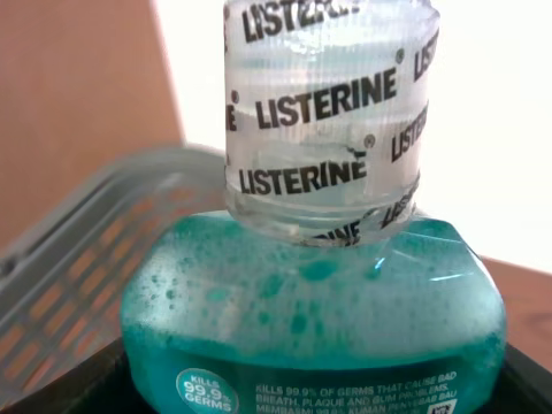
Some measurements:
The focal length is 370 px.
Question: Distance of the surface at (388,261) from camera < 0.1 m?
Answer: yes

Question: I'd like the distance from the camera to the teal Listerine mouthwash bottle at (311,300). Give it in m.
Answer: 0.06

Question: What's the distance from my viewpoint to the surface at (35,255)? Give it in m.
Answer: 0.27

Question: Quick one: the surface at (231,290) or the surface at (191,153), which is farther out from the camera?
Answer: surface at (191,153)

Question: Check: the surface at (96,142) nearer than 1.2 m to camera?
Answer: yes

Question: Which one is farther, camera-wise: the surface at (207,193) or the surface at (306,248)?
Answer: surface at (207,193)

